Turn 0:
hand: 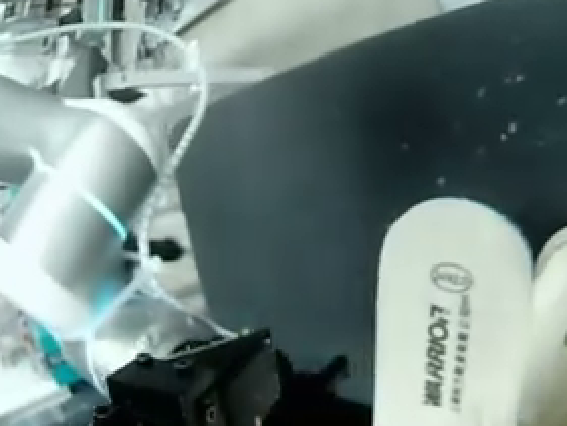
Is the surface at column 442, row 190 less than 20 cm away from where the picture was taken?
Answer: No
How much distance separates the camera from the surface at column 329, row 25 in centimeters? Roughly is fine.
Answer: It's roughly 130 cm from the lens.
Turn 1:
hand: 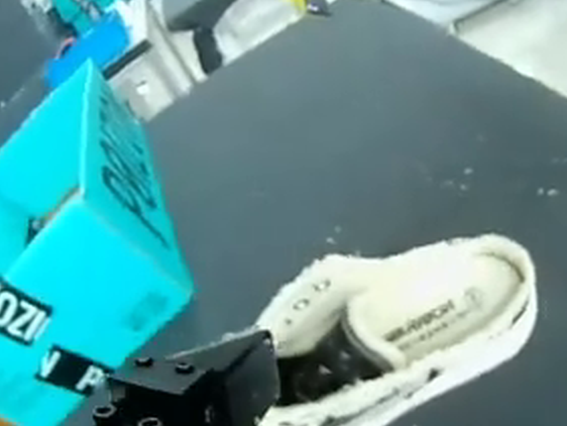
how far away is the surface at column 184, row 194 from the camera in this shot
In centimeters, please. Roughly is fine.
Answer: The surface at column 184, row 194 sits about 51 cm away.
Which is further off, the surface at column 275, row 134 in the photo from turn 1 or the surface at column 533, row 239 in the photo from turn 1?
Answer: Probably the surface at column 275, row 134 in the photo from turn 1.
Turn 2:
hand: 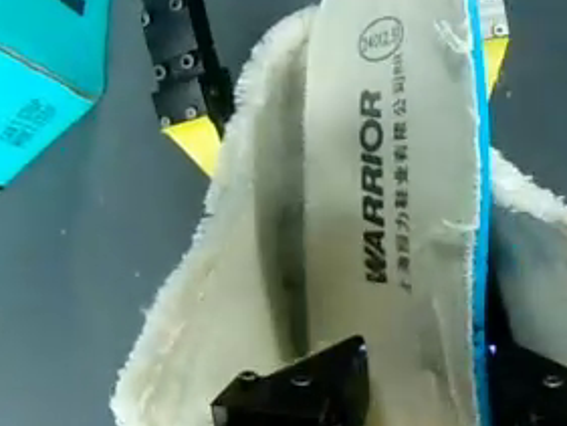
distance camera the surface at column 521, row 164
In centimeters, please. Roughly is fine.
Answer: Approximately 14 cm.
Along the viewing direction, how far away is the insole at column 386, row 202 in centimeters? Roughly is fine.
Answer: Roughly 11 cm.
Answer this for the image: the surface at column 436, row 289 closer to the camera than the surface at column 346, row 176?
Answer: Yes
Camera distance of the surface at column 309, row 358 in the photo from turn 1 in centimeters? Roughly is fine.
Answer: Close to 23 cm.
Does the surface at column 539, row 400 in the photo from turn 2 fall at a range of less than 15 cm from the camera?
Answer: Yes
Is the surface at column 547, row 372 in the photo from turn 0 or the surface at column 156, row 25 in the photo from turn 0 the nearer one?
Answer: The surface at column 547, row 372 in the photo from turn 0, it seems.
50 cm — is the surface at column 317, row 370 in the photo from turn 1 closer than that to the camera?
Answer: Yes
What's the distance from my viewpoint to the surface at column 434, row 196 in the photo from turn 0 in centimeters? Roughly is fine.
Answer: Somewhere near 34 cm.
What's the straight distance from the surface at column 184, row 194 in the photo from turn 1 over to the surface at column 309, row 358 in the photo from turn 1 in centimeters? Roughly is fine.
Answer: approx 33 cm
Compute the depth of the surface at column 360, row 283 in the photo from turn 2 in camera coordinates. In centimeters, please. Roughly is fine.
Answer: The depth is 11 cm.
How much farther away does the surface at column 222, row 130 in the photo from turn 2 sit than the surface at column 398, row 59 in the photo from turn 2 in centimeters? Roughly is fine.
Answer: Something like 4 cm.
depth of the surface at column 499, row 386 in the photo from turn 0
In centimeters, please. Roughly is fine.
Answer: 15 cm.
